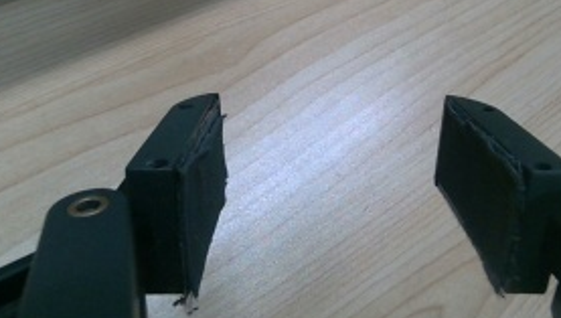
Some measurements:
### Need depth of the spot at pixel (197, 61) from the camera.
about 7.2in

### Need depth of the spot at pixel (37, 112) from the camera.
about 6.4in

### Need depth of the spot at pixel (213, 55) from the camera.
about 7.3in

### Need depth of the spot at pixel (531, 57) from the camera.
about 8.5in

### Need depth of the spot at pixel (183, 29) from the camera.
about 7.4in

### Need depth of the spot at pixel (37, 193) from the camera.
about 5.9in

